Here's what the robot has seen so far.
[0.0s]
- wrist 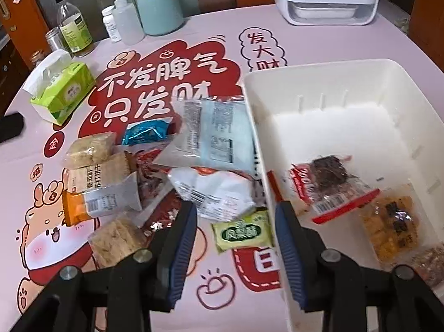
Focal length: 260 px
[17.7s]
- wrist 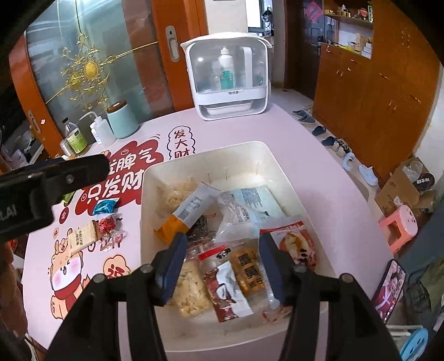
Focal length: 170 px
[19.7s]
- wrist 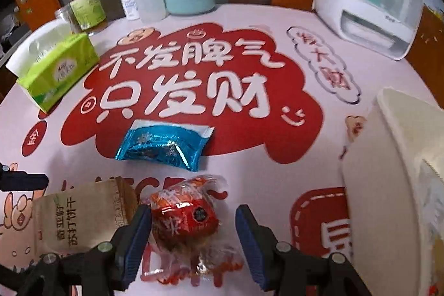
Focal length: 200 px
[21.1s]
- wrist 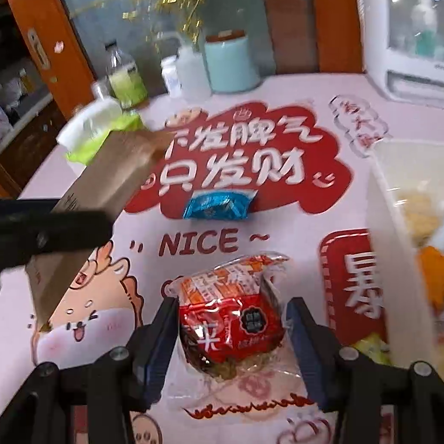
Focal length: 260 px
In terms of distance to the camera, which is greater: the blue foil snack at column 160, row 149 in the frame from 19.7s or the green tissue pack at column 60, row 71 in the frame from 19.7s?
green tissue pack
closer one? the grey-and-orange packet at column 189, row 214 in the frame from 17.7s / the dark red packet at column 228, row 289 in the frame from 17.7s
dark red packet
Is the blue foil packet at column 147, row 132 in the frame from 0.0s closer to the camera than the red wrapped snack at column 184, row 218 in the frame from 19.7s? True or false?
false
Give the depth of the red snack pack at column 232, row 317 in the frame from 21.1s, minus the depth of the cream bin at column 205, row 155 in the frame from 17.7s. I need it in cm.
-22.9
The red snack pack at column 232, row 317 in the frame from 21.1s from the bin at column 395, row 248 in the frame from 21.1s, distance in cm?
14.5
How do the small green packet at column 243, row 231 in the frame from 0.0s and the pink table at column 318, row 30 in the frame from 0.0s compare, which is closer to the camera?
small green packet
